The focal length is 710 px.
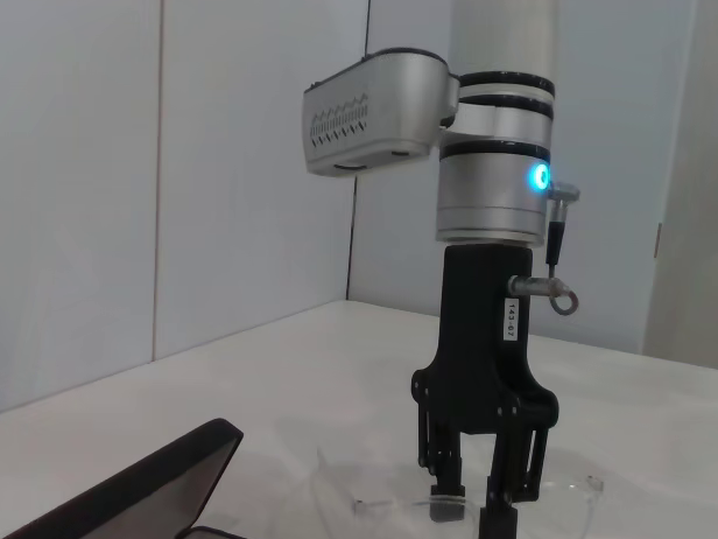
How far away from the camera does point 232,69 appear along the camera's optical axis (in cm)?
70.6

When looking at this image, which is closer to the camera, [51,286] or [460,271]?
[460,271]

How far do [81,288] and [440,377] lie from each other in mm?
353

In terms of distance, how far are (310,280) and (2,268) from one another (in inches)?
17.96

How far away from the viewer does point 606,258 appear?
901 millimetres

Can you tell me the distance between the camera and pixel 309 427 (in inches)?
21.85

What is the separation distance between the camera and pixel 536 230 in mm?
337

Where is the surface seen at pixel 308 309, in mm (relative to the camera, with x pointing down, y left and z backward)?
(53, 67, -939)

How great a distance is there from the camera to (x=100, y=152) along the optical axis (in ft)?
1.875

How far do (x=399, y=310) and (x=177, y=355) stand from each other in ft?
1.183

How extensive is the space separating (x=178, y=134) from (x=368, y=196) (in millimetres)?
378

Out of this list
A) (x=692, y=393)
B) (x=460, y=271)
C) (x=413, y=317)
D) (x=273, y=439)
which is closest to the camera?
(x=460, y=271)

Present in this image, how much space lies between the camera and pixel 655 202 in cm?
87.6

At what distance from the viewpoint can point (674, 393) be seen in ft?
2.346

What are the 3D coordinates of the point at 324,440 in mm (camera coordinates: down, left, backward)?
(129, 26, -535)

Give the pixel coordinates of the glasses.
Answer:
(570, 490)

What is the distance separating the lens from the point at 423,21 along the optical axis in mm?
921

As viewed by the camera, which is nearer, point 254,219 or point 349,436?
point 349,436
